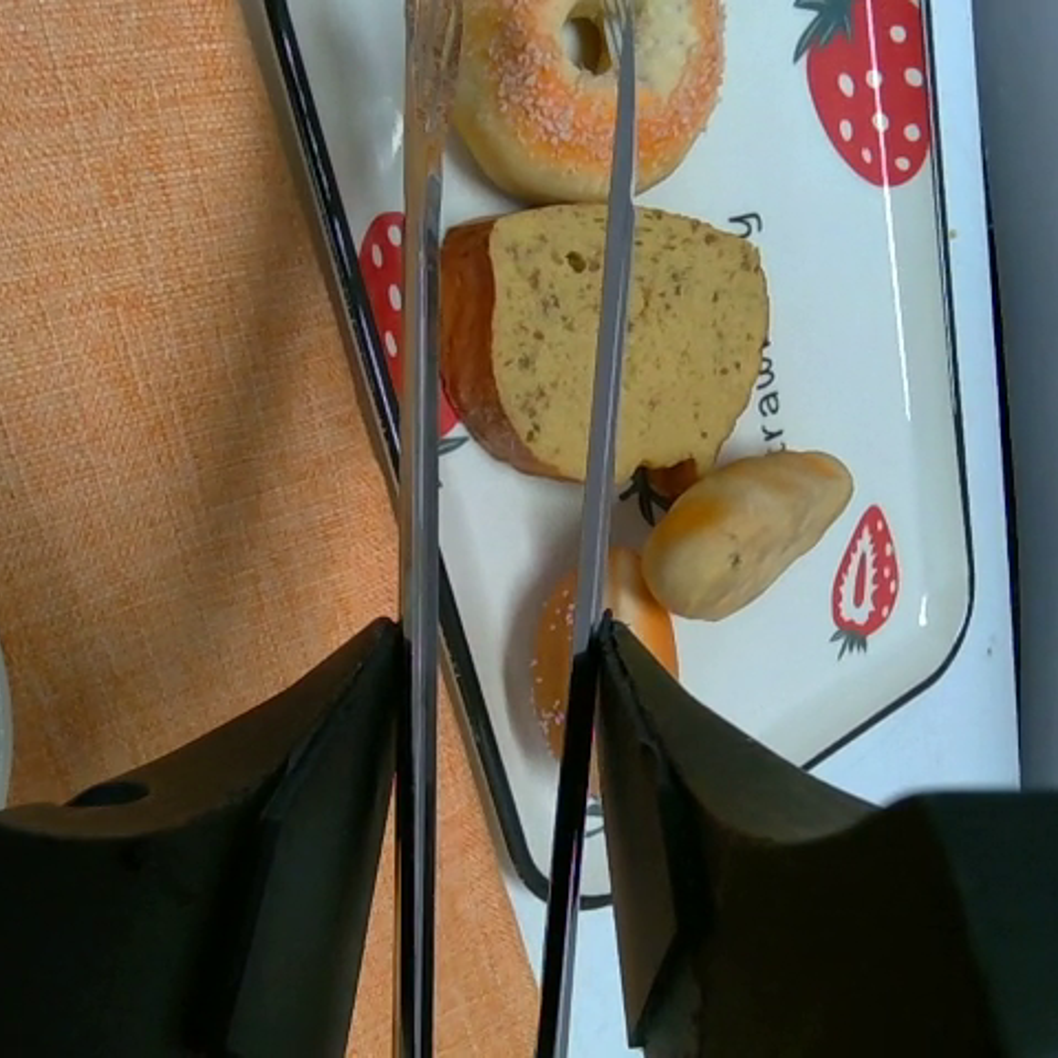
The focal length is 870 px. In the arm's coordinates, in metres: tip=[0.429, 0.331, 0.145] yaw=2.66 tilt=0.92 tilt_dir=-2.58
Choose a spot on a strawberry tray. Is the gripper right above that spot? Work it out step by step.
Strawberry tray: pixel (814, 159)
Spot straight below the gripper: (294, 555)
Error right in the image: about 0.208 m
Error up in the image: about 0.139 m
Image right, in the arm's axes = (cos(yaw), sin(yaw)) = (cos(2.66), sin(2.66)) = (-0.886, 0.463)
Image up, in the arm's axes = (-sin(yaw), cos(yaw)) = (-0.463, -0.886)
Move = error right * image right + error up * image up = 0.208 * (-0.886, 0.463) + 0.139 * (-0.463, -0.886) = (-0.249, -0.027) m
New position = tip + move = (0.429, 0.331) + (-0.249, -0.027) = (0.180, 0.304) m
Length of the move = sqrt((-0.249)^2 + (-0.027)^2) = 0.250 m
Lined up (within 0.02 m)? 0.250 >= 0.02, so no
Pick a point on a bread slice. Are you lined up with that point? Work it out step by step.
Bread slice: pixel (521, 274)
Spot straight below the gripper: (294, 555)
Error right in the image: about 0.063 m
Error up in the image: about 0.079 m
Image right, in the arm's axes = (cos(yaw), sin(yaw)) = (cos(2.66), sin(2.66)) = (-0.886, 0.463)
Image up, in the arm's axes = (-sin(yaw), cos(yaw)) = (-0.463, -0.886)
Move = error right * image right + error up * image up = 0.063 * (-0.886, 0.463) + 0.079 * (-0.463, -0.886) = (-0.092, -0.041) m
New position = tip + move = (0.429, 0.331) + (-0.092, -0.041) = (0.337, 0.290) m
Length of the move = sqrt((-0.092)^2 + (-0.041)^2) = 0.101 m
Lined up (within 0.02 m)? 0.101 >= 0.02, so no
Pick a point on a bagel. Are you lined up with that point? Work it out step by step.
Bagel: pixel (536, 98)
Spot straight below the gripper: (294, 555)
Error right in the image: about 0.060 m
Error up in the image: about 0.124 m
Image right, in the arm's axes = (cos(yaw), sin(yaw)) = (cos(2.66), sin(2.66)) = (-0.886, 0.463)
Image up, in the arm's axes = (-sin(yaw), cos(yaw)) = (-0.463, -0.886)
Move = error right * image right + error up * image up = 0.060 * (-0.886, 0.463) + 0.124 * (-0.463, -0.886) = (-0.111, -0.082) m
New position = tip + move = (0.429, 0.331) + (-0.111, -0.082) = (0.318, 0.249) m
Length of the move = sqrt((-0.111)^2 + (-0.082)^2) = 0.138 m
Lined up (within 0.02 m)? 0.138 >= 0.02, so no
